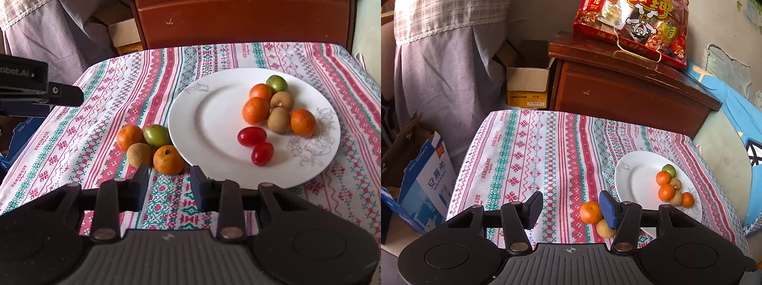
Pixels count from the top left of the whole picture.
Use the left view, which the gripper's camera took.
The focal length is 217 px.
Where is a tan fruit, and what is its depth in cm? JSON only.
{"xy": [138, 153], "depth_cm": 22.0}
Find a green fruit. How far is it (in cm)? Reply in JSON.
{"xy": [156, 135], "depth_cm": 23.3}
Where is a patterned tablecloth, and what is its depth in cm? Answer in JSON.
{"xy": [118, 86], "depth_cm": 38.1}
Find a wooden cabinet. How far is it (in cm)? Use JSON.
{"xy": [243, 11], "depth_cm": 34.1}
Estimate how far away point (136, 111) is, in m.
0.306
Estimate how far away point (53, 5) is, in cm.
46.2
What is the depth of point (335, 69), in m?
0.278
